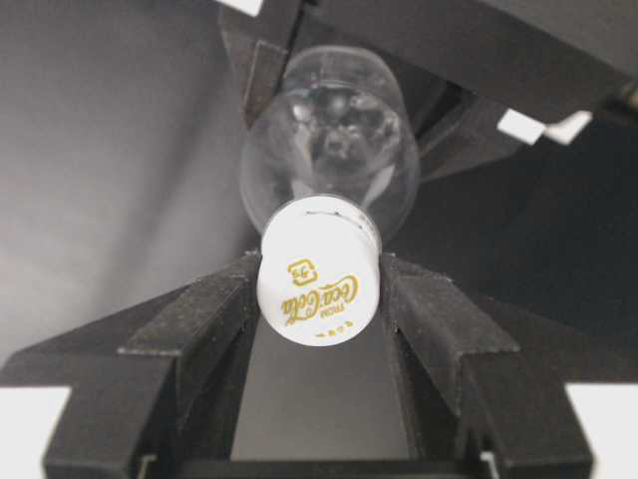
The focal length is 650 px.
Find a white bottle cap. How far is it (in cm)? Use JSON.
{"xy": [317, 281], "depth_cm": 14.8}
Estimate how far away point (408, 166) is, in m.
0.211
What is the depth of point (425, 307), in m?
0.112
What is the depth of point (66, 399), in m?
0.079
